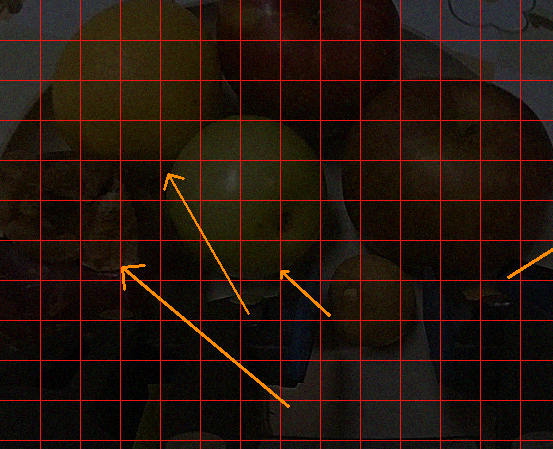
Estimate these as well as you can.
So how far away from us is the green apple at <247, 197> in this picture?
15.5 centimetres.
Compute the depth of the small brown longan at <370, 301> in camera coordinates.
16.2 centimetres.
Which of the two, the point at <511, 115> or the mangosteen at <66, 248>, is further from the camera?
The point at <511, 115>.
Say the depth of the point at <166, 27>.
16.9 centimetres.
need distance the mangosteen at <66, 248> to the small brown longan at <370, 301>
8.2 centimetres.
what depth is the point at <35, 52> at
23.0 centimetres.
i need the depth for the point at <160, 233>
15.1 centimetres.
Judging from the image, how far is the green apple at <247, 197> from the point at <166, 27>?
5.9 centimetres.
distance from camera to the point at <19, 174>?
13.3 centimetres.
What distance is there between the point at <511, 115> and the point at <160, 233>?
10.2 centimetres.
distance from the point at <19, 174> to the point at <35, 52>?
12.1 centimetres.
